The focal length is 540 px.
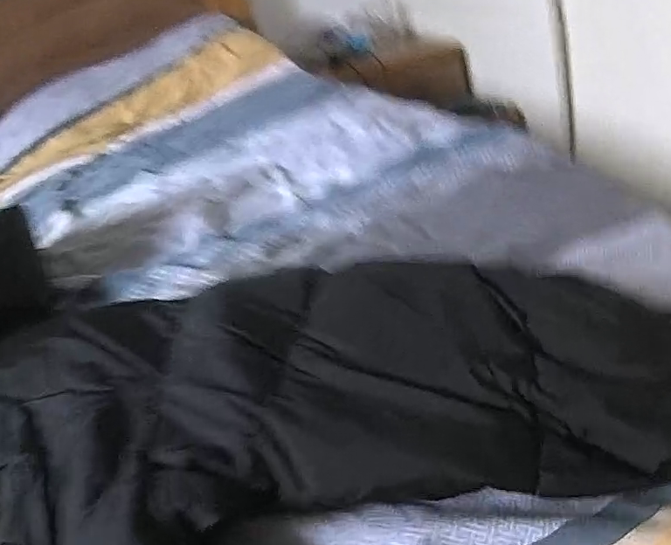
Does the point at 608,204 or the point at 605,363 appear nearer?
the point at 605,363

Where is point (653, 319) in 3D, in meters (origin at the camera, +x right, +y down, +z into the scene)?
(0.199, 0.018, 0.295)

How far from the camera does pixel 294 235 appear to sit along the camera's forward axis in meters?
0.51

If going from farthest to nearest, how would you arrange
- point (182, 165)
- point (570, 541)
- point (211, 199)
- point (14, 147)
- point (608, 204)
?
point (14, 147) > point (182, 165) > point (211, 199) > point (608, 204) > point (570, 541)

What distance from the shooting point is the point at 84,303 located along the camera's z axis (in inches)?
19.79

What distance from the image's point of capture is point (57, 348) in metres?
0.37

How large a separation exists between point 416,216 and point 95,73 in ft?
3.65

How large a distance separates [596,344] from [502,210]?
0.21 metres

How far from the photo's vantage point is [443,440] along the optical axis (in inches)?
10.24

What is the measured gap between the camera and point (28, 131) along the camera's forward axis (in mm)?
1149

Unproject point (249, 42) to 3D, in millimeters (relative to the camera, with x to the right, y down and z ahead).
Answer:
(-183, -553, 1188)

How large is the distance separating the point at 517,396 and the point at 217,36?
1.20m

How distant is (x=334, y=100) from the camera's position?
0.87m

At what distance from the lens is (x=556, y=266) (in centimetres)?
39.7

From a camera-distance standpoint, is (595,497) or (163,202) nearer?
(595,497)

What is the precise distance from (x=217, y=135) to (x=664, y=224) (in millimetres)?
678

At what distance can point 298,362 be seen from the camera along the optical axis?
31.2 cm

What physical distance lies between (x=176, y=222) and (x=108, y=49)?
3.616 feet

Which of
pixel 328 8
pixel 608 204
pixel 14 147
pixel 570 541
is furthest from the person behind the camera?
pixel 328 8

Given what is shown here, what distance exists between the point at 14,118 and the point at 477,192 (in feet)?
3.99

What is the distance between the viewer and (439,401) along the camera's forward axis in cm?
27.3

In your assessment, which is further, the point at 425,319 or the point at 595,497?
the point at 425,319

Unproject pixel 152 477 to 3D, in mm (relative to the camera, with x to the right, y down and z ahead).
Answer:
(-95, 105, 255)
